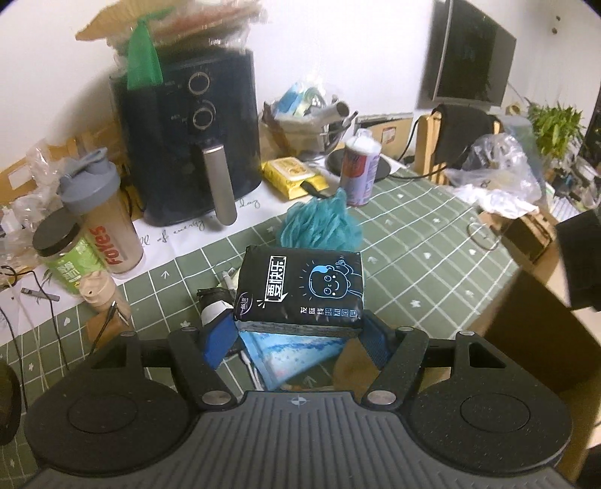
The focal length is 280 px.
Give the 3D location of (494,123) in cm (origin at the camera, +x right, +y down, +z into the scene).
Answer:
(64.5, -41.8, 68.2)

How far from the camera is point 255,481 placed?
0.115ft

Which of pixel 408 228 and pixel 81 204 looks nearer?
pixel 81 204

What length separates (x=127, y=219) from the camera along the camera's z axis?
360mm

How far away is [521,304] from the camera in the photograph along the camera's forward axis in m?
0.217

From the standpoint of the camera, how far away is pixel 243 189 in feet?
1.674

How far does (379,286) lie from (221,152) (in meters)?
0.303

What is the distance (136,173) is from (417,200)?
0.553m

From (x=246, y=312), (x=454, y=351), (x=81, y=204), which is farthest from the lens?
(x=81, y=204)

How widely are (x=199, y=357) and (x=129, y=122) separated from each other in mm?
399

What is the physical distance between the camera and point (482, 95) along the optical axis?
3.877ft

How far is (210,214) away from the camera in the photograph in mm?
501

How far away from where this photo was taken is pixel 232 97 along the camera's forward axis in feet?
1.245

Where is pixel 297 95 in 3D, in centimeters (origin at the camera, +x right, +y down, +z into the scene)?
(-0.2, -32.5, 52.1)

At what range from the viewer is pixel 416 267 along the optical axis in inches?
16.91

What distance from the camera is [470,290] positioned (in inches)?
15.60

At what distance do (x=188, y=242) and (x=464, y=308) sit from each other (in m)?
0.465

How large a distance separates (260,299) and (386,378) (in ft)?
0.317

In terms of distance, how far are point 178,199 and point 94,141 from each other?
36.0cm

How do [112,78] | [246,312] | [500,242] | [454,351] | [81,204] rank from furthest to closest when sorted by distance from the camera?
[500,242] → [112,78] → [81,204] → [246,312] → [454,351]

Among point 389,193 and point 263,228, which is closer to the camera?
point 263,228

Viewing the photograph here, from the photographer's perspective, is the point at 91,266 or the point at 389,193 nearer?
the point at 91,266

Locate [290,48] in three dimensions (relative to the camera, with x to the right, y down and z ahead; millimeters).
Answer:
(-24, -616, 688)
